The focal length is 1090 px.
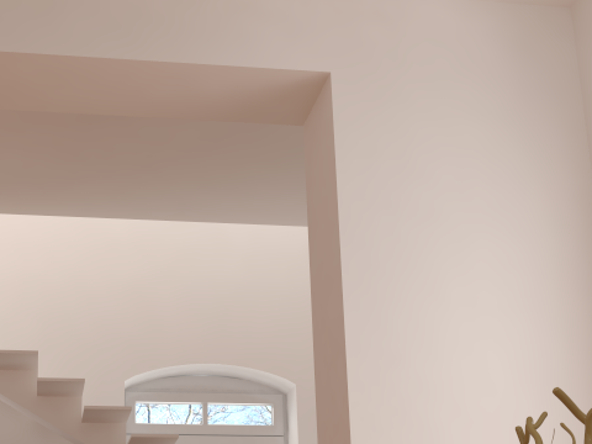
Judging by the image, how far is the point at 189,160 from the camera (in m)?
6.37

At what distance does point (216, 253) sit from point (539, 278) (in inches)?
169

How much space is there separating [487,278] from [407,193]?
1.55ft

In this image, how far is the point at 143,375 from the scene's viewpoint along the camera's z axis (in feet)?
26.7

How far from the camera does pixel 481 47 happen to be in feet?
16.1

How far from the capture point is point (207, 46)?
460cm

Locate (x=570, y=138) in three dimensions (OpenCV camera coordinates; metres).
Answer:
(1.17, -0.35, 4.83)

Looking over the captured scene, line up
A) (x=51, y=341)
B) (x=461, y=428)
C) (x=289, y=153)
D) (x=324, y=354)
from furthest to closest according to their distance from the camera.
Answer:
(x=51, y=341) → (x=289, y=153) → (x=324, y=354) → (x=461, y=428)

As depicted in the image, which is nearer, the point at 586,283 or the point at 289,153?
the point at 586,283

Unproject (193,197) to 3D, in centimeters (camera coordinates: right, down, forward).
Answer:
(-65, -15, 688)

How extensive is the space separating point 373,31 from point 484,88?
0.53m

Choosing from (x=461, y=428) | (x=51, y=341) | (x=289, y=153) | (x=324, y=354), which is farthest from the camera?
(x=51, y=341)

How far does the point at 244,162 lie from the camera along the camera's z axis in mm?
6425

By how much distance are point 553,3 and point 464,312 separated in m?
1.54

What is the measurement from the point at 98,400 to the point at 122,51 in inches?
157

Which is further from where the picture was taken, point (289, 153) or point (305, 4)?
point (289, 153)

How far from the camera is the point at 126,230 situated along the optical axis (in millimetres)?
8421

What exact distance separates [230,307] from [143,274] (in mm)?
711

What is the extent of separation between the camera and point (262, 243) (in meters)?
8.64

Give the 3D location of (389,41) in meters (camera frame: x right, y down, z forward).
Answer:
(0.39, -0.77, 4.81)

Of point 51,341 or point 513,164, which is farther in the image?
point 51,341

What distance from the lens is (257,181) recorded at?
669cm

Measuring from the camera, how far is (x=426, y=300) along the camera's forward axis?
4.40 m
